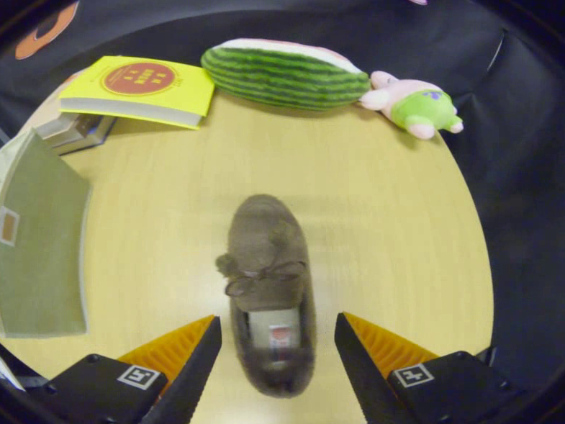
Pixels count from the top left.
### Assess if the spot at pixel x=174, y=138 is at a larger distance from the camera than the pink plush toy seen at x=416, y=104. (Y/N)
Y

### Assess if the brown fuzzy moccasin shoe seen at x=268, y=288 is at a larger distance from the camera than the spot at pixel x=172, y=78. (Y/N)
N

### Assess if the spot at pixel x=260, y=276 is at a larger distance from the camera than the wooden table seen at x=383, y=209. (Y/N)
N

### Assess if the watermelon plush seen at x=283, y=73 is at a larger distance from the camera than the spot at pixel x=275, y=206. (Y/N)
Y

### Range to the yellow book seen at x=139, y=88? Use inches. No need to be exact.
11 inches

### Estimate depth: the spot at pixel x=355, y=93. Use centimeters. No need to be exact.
33 centimeters

